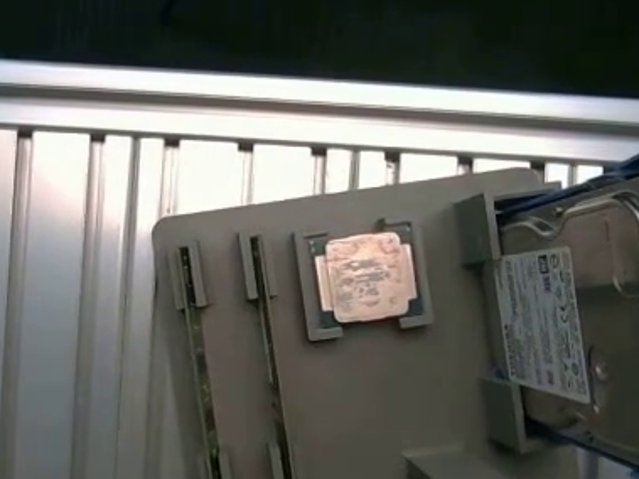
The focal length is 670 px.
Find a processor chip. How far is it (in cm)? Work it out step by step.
Position in the image: (370, 265)
Opposite edges: (327, 283), (414, 271)
Apparent span = sqrt((414 - 327)^2 + (283 - 271)^2) = 88 px
Actual span: about 4.5 cm
Distance = focal length * actual span / apparent span = 670 * 4.5 / 88 = 34.3 cm
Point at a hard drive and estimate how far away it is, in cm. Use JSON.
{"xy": [624, 371], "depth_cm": 23.0}
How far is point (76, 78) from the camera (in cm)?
35.7
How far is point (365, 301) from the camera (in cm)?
33.7
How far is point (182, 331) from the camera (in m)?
0.35
